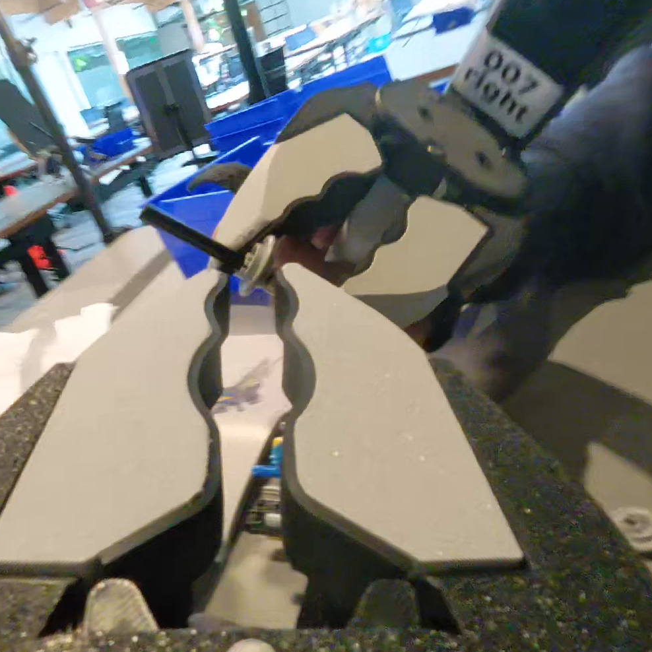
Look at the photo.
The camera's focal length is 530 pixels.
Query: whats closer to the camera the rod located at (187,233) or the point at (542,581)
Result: the point at (542,581)
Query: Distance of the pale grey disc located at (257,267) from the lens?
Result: 14.3 centimetres
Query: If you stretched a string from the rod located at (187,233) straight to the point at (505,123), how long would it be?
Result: 15.9 centimetres
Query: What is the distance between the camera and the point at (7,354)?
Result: 47.3 centimetres
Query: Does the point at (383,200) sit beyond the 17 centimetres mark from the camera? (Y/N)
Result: Y
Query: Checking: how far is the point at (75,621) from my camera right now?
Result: 5.9 centimetres
